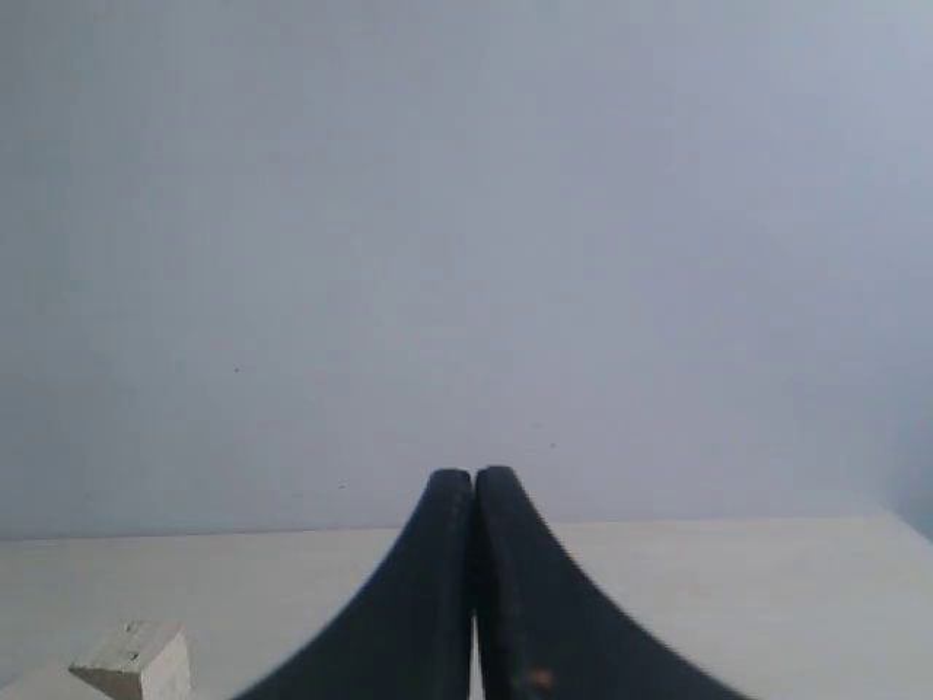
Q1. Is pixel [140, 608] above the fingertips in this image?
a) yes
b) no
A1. b

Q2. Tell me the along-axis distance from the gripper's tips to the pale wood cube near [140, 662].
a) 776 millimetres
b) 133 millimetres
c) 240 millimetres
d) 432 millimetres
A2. c

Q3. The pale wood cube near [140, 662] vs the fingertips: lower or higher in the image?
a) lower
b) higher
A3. a

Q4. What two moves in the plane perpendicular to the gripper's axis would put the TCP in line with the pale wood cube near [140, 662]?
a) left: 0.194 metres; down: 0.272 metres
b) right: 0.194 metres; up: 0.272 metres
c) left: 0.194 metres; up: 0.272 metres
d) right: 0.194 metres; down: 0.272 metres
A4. a

